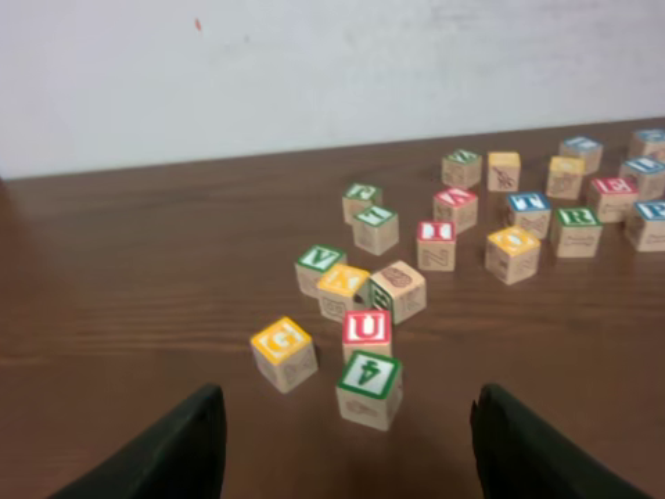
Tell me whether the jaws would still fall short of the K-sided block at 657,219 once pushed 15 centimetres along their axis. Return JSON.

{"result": true}

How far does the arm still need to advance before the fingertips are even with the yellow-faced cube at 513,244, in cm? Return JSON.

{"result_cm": 23.9}

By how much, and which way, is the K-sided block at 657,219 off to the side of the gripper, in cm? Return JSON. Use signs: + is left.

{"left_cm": -24.3}

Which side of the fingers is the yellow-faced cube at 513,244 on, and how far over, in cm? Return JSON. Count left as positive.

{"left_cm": -12.8}

